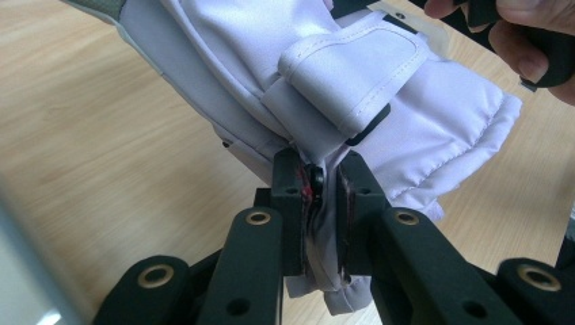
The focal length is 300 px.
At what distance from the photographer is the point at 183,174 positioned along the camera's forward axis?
0.25 meters

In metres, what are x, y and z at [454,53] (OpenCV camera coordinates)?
(0.234, -0.153, 0.409)

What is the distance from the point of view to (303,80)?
86 millimetres

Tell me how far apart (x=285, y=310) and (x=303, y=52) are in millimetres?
179

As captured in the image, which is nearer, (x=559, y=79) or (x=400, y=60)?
(x=400, y=60)

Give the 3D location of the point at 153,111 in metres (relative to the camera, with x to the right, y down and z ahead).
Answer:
(-0.125, -0.048, 0.273)

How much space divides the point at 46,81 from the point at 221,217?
212 mm

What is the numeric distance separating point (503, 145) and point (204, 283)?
0.37 metres

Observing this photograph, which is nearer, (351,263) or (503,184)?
(351,263)

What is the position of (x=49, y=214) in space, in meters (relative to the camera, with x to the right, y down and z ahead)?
(-0.172, 0.038, 0.211)

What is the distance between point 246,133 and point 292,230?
0.165 ft

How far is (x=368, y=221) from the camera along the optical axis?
0.257 ft

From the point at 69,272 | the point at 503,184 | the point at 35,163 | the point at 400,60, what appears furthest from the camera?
the point at 503,184

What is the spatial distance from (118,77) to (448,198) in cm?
34.0

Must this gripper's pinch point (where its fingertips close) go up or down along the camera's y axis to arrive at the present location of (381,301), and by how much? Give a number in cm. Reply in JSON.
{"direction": "down", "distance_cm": 2.7}

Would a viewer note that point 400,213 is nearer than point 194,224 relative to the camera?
Yes

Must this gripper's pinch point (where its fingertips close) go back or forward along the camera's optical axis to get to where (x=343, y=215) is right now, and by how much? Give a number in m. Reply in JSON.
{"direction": "back", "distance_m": 0.029}

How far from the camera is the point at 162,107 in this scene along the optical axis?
0.28 metres

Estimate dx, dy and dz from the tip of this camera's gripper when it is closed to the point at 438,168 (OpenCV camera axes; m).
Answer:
(0.052, -0.005, 0.005)

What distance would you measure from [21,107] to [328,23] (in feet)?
0.93

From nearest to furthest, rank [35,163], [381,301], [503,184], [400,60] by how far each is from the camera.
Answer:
[381,301], [400,60], [35,163], [503,184]

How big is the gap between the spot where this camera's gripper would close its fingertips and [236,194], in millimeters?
142

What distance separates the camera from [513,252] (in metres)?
0.26

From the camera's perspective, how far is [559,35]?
15.1 cm

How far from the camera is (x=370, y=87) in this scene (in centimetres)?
8.7

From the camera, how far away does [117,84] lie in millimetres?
283

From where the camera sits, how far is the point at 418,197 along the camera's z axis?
0.11m
